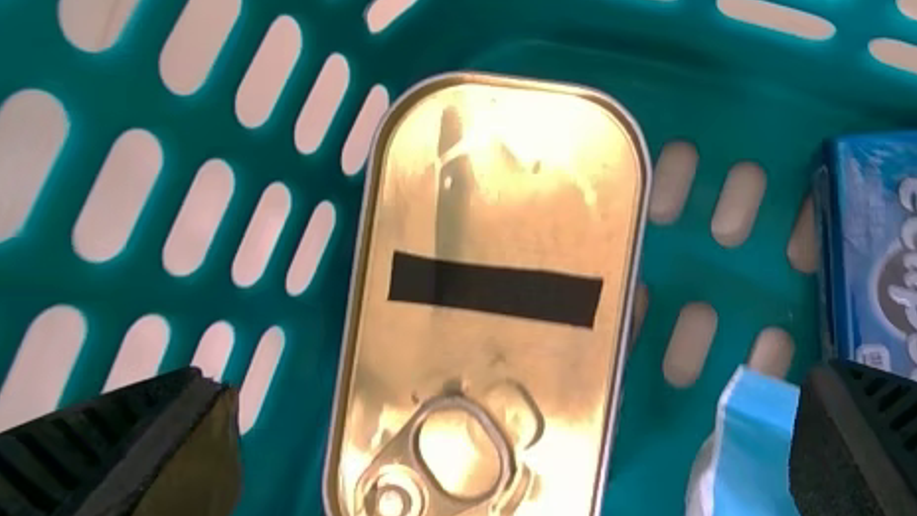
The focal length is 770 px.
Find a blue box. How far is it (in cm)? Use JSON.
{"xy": [910, 212], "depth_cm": 16.9}
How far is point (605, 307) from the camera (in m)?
0.15
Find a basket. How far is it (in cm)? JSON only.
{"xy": [180, 40], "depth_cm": 12.4}
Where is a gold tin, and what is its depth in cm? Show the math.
Position in the image: (504, 204)
Endpoints: (349, 315), (620, 356)
Span in pixels = √((620 - 349)² + (356 - 315)²) = 274 px
Physical span ≈ 5.5 cm
Depth = focal length × physical span / span in pixels = 770 × 5.5 / 274 = 15.5 cm
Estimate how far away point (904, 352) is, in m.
0.17
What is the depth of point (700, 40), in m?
0.18
